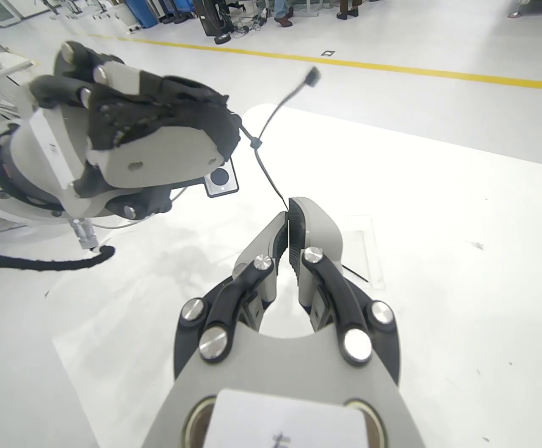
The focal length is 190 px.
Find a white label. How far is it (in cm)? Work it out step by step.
Pixel: (245, 419)
Endpoints: (211, 418), (363, 418)
Span in pixels = 363 − 211 = 152 px
True span ≈ 3.5 cm
Depth = focal length × true span / span in pixels = 190 × 3.5 / 152 = 4.4 cm
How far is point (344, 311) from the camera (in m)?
0.064
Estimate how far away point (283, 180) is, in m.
0.362
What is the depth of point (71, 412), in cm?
22.0
